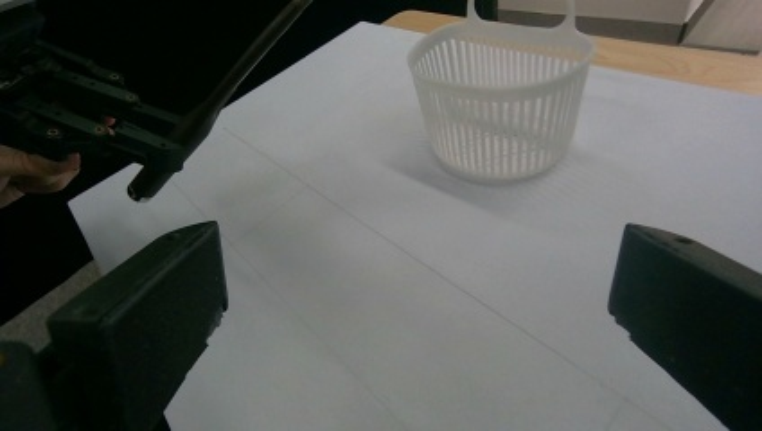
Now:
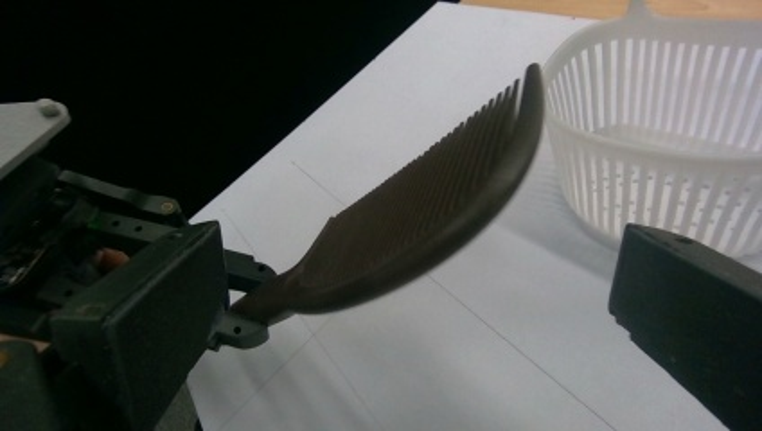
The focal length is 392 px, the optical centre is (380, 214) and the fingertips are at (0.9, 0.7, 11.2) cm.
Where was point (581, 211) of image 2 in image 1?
[440, 152]
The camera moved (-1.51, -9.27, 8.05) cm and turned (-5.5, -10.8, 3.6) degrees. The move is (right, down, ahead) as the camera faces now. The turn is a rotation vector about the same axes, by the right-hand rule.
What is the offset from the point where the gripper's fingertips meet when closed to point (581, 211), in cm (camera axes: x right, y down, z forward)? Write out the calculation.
Match in image 1: (440, 152)
Lens distortion: small
Corrected for the turn = (440, 152) rotated by (5.5, 10.8, -3.6) degrees = (515, 102)
Shift in y = 102 − 211 = -109 px
Pixels from centre = 102 − 214 = -112 px
Depth = (focal length × move down − pixels from centre × move ahead) ÷ shift = (392 × (-9.27) − (-112) × 8.05) ÷ (-109) = (-3633.84 − (-901.6)) ÷ (-109) = -2732.24 ÷ (-109) = 25.1 cm
Right of the camera = (x − centre x) × depth ÷ focal length = (581 − 380) × 25.1 ÷ 392 = 12.9 cm
Down from the camera = (y − centre y) × depth ÷ focal length = (211 − 214) × 25.1 ÷ 392 = -0.2 cm
Offset = (right, down, depth) − fingertips = (12.9, -0.2, 25.1) − (0.9, 0.7, 11.2) = (12.0, -0.9, 13.9) cm
Between the fingers? no
